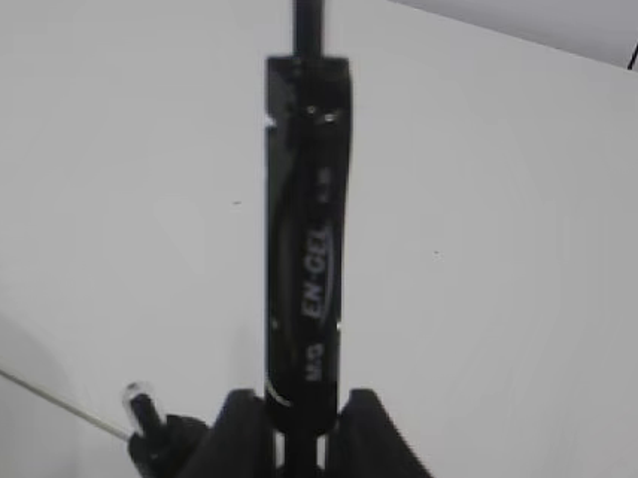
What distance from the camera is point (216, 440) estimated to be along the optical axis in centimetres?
9.6

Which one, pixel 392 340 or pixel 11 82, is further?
pixel 11 82

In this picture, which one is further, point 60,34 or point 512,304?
point 60,34

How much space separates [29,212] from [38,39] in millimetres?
231

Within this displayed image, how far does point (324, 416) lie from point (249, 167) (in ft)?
1.19

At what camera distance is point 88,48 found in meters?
0.56

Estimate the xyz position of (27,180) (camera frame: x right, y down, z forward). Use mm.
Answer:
(-164, -33, 412)

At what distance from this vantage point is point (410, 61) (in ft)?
2.06

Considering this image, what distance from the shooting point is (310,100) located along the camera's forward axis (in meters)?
0.09

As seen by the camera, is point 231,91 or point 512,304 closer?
point 512,304

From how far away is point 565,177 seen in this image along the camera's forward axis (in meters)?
0.50

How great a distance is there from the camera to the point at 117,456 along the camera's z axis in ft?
0.90

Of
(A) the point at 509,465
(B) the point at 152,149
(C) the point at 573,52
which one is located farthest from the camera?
(C) the point at 573,52

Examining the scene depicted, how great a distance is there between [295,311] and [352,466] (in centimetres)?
2.2

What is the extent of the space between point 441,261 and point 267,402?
12.20 inches

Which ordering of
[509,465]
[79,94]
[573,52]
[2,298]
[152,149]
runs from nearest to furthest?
[509,465], [2,298], [152,149], [79,94], [573,52]

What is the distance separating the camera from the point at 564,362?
352 mm

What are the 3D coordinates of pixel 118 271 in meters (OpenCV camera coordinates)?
(-0.099, 0.016, 0.361)

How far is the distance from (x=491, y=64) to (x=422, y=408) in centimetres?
41.3

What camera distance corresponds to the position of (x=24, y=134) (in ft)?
1.48

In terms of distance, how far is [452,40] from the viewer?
681 millimetres

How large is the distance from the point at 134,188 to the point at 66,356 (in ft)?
0.44

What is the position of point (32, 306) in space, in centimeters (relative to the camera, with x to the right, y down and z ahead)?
(-13.2, 3.1, 33.4)
